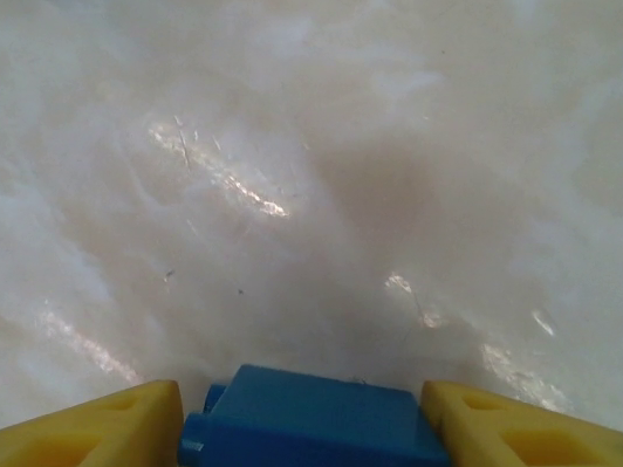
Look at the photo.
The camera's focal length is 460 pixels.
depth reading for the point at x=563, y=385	10.1 centimeters
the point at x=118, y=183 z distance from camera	10.4 centimeters
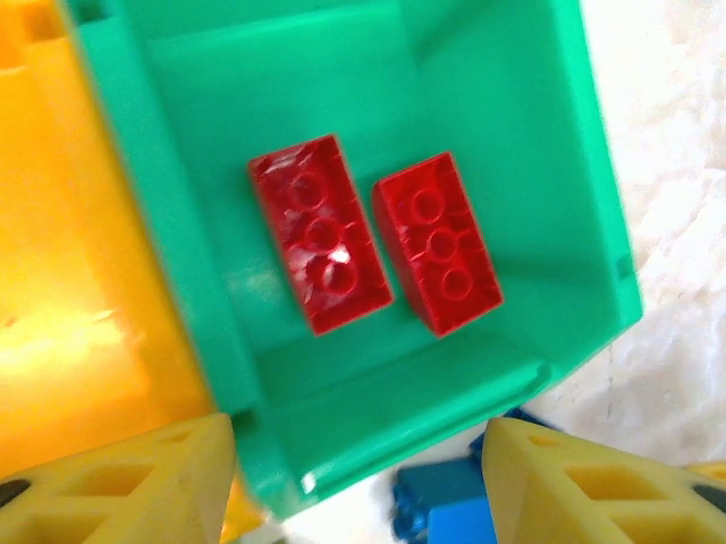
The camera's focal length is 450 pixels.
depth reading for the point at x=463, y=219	17.2 centimeters
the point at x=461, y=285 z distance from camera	17.4 centimeters
